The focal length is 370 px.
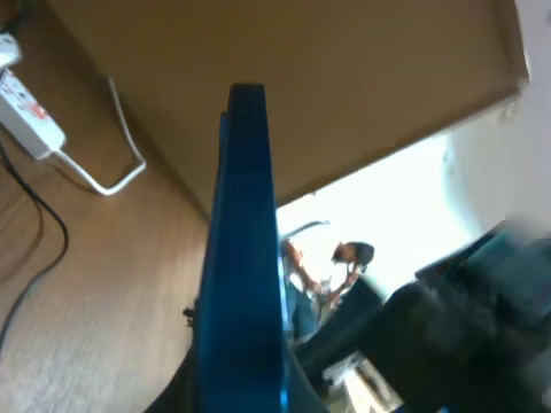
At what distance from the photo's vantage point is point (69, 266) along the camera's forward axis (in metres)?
0.391

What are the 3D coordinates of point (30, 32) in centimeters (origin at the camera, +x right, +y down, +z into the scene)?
(-39.0, -27.7, 56.1)

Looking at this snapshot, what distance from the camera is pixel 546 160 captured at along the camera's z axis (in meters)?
2.754

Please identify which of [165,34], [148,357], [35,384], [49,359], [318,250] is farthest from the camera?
[318,250]

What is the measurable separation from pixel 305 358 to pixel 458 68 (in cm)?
82.3

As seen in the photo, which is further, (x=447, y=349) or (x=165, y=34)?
(x=165, y=34)

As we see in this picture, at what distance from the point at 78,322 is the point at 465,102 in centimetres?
86.3

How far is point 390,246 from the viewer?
2.987 m

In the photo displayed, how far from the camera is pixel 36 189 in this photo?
1.315ft

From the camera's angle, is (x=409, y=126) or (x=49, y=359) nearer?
(x=49, y=359)

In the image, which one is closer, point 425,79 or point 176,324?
point 176,324

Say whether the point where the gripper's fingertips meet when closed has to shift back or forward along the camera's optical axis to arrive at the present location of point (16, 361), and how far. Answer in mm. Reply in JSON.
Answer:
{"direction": "forward", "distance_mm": 188}

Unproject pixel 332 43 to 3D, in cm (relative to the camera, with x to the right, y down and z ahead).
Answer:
(11.3, -33.0, 75.9)

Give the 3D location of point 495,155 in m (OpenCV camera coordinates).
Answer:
(1.540, -0.360, 2.721)

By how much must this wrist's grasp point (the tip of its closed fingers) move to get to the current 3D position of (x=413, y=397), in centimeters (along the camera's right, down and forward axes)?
(8.3, 7.0, 11.2)

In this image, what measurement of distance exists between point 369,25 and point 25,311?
2.456 ft

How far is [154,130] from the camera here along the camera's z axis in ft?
2.672

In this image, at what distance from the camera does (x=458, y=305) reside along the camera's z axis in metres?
0.202

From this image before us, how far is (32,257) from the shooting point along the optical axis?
1.145 feet

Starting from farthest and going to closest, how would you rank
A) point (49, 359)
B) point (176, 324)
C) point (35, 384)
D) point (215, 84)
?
point (215, 84), point (176, 324), point (49, 359), point (35, 384)

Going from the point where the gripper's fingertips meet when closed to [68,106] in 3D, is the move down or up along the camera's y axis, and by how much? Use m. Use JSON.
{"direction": "up", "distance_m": 0.191}

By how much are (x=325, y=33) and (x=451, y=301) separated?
67.3 cm

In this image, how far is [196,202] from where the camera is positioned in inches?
35.96

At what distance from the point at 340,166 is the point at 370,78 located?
0.208m

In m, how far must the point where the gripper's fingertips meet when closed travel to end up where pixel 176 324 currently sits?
0.488

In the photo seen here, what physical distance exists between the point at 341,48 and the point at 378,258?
90.84 inches

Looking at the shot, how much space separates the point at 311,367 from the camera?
0.179 metres
